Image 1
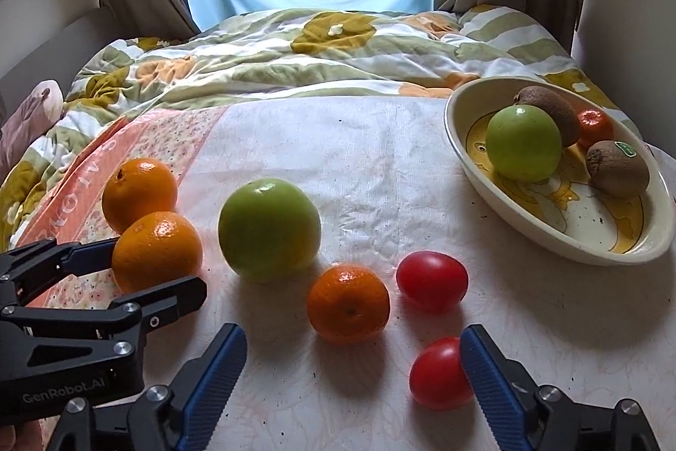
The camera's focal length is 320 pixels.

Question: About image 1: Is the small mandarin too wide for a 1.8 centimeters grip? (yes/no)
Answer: Yes.

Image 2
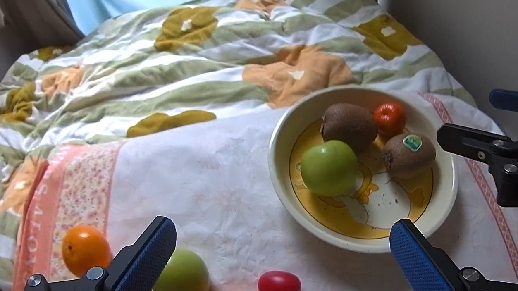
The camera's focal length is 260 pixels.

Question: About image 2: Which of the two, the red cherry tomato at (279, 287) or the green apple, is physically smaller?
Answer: red cherry tomato

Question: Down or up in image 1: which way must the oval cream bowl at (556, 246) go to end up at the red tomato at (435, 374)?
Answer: down

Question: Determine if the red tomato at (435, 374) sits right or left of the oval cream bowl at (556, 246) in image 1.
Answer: left

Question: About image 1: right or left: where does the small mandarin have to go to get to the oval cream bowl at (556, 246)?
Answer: right

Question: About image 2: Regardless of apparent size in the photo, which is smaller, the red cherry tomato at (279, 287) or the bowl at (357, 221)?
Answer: red cherry tomato

